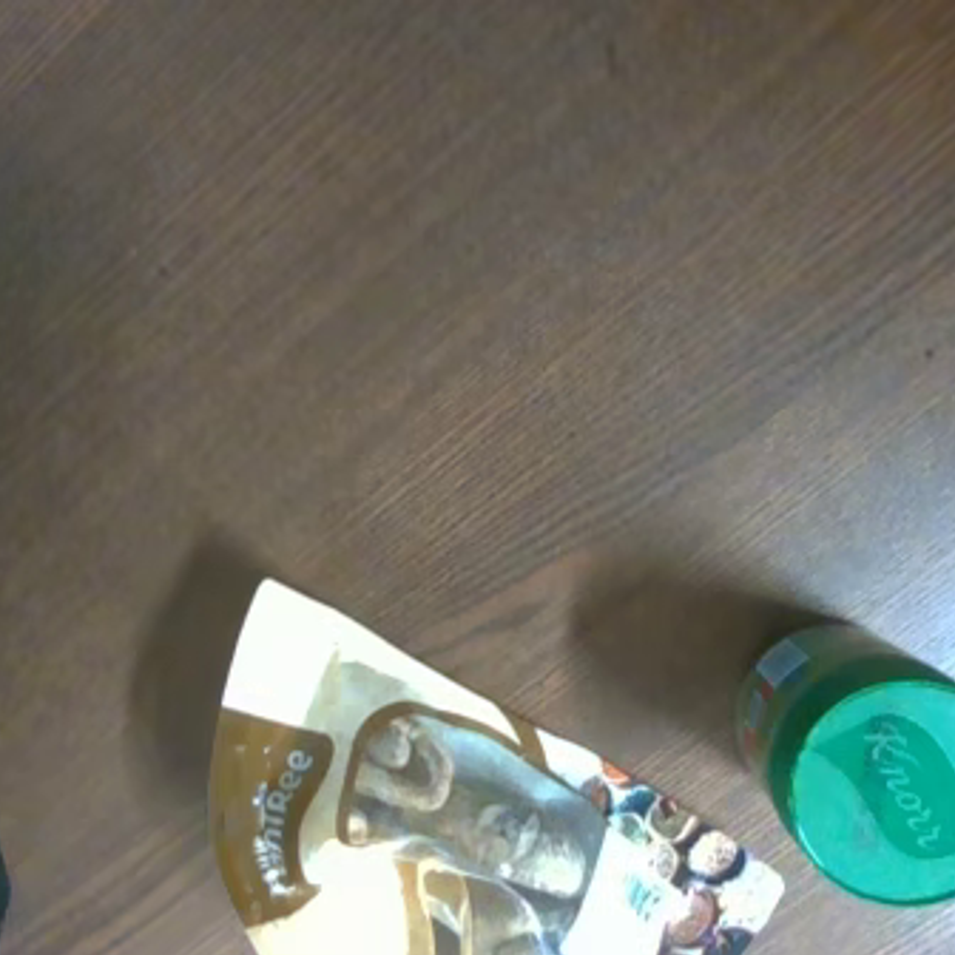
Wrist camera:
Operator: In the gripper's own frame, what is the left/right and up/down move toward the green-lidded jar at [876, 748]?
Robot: 10.6 cm to the right, then 9.5 cm down
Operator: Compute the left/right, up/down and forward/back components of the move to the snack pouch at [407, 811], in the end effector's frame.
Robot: 3.0 cm to the left, then 15.3 cm down, then 17.1 cm forward
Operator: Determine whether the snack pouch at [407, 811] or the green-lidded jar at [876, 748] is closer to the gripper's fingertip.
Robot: the green-lidded jar
